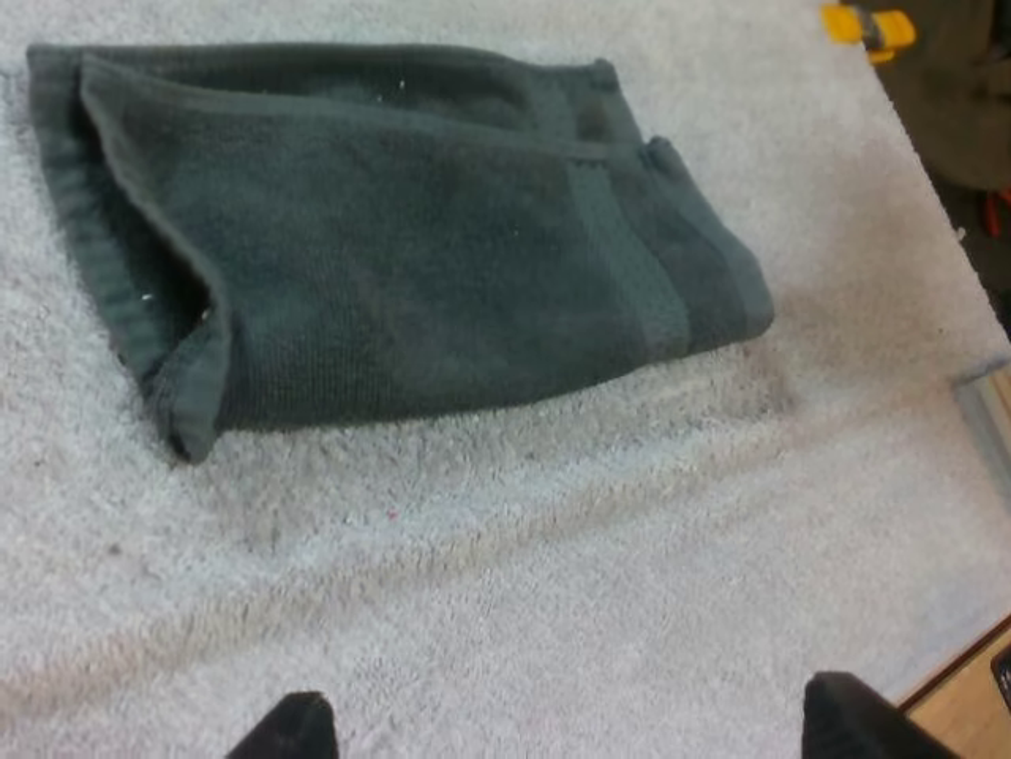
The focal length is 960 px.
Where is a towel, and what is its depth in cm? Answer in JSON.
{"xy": [321, 233], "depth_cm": 35.7}
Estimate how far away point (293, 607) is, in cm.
31.2
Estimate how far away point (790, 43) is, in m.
0.624
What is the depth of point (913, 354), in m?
0.591
